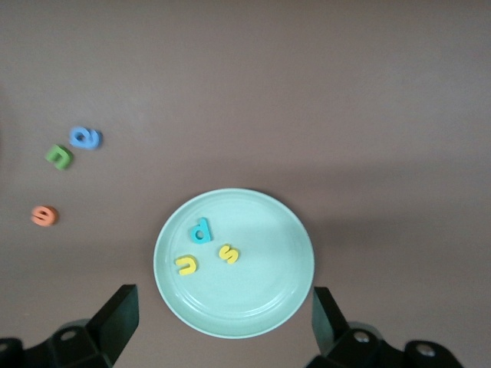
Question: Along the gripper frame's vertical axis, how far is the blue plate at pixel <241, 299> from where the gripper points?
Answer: The up/down offset of the blue plate at pixel <241, 299> from the tool axis, in the gripper's frame, is 5 inches down.

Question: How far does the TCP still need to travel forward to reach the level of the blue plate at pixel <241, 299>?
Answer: Moving straight along its axis, the tool tip reaches the level of the blue plate at pixel <241, 299> after 9 inches.

